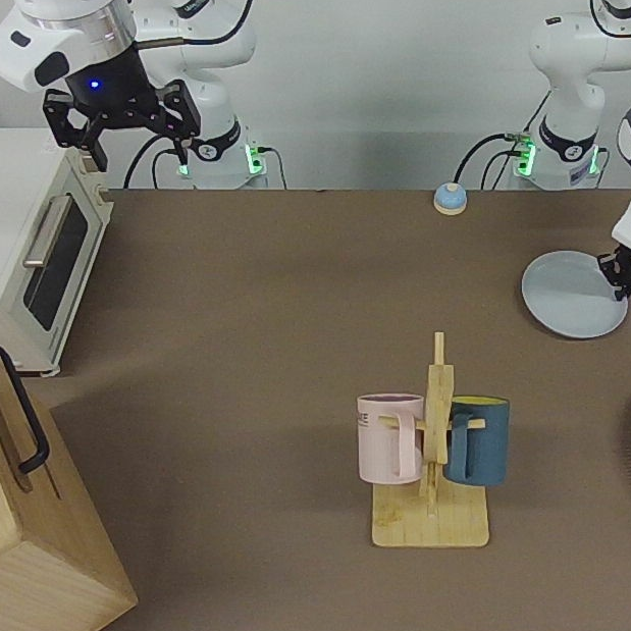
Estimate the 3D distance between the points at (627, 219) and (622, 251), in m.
0.09
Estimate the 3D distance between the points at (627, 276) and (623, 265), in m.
0.02
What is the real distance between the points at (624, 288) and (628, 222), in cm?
18.5
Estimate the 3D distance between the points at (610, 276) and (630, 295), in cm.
7.1
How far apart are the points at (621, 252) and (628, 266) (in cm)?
3.2
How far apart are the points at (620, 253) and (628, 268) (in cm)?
3.3
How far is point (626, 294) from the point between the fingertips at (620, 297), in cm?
2.2
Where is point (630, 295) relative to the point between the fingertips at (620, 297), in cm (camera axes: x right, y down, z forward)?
1.0, -0.3, -2.1
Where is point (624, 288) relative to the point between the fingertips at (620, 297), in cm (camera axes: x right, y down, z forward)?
-0.5, -1.4, -3.4
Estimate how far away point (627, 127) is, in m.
0.93
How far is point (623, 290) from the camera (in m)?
1.08
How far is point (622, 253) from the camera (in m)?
1.01
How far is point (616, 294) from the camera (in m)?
1.09
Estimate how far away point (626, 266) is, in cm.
102.8
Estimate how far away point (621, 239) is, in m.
0.92
